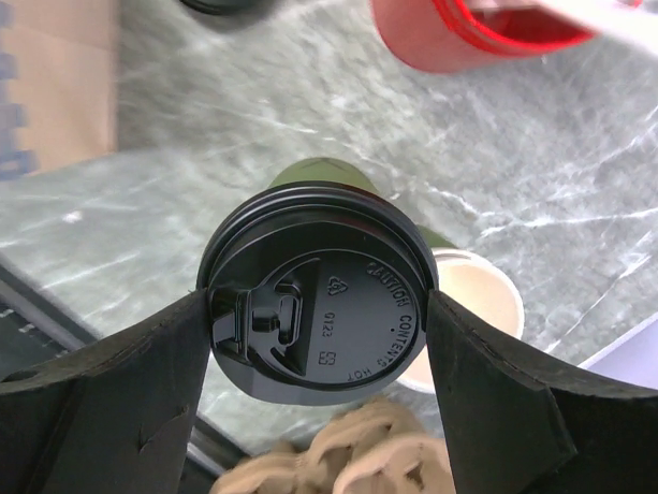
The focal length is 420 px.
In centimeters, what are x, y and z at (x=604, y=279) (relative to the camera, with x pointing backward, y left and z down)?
(-38.6, -25.6, 3.0)

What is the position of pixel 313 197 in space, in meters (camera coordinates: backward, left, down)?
(-0.136, 0.005, -0.016)

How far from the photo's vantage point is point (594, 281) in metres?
0.386

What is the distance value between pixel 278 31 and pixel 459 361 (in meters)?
0.282

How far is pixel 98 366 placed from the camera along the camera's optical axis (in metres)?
0.081

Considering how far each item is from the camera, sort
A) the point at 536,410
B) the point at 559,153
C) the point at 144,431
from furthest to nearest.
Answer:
1. the point at 559,153
2. the point at 144,431
3. the point at 536,410

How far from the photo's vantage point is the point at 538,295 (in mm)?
388

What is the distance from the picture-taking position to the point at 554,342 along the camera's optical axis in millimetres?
406

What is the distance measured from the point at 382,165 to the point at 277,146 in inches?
3.37

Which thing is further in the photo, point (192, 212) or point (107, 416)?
point (192, 212)

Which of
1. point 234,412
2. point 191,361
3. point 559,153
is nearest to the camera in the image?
point 191,361

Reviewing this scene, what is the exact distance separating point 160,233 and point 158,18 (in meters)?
0.161

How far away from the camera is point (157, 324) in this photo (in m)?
0.108

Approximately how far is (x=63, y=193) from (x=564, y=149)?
0.408 meters

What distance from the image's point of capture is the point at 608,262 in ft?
1.248

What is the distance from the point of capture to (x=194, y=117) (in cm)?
32.3

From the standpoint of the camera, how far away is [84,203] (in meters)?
0.340

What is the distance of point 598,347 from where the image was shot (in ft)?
1.350

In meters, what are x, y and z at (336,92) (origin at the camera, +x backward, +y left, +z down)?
(-0.321, -0.006, -0.117)

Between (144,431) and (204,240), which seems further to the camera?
(204,240)

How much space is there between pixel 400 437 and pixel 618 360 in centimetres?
26.7

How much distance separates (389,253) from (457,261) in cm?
11.5

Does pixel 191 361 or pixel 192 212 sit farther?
pixel 192 212
